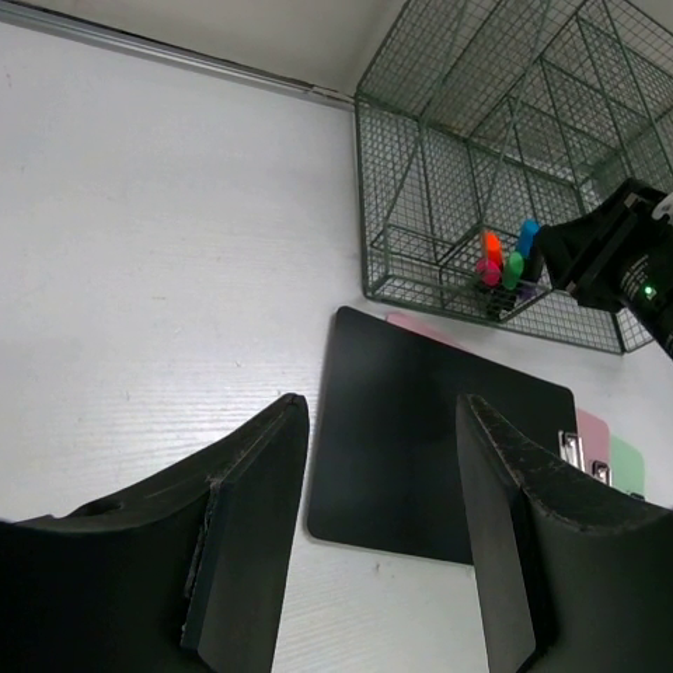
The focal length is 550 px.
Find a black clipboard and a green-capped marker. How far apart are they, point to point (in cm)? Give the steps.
Black clipboard: at (387, 494), depth ≈ 46.5 cm
Green-capped marker: at (515, 262), depth ≈ 54.5 cm
Gap across the image ≈ 24.2 cm
Depth gap = 54.5 − 46.5 = 8.0 cm
Distance = √(gap across the image² + depth gap²) = √(24.2² + 8.0²) = 25.5 cm
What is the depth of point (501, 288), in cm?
58.6
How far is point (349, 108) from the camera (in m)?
0.672
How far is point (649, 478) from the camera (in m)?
0.658
